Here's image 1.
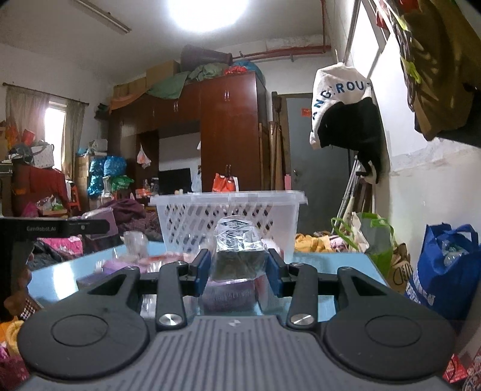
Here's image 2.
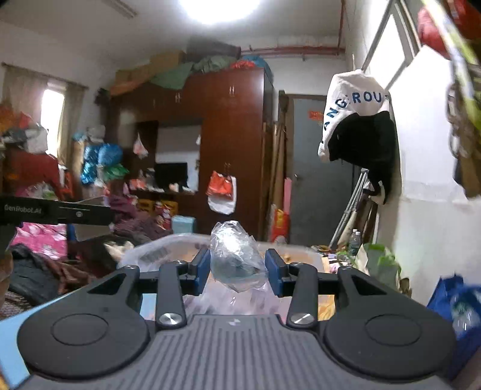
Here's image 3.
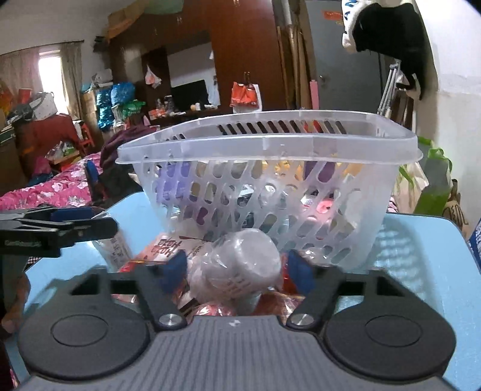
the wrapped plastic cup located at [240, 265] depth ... 11 centimetres
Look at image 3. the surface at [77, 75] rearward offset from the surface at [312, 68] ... 37 centimetres
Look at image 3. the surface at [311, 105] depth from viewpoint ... 235 centimetres
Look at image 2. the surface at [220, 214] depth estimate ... 261 centimetres
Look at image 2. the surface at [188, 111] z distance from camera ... 267 centimetres
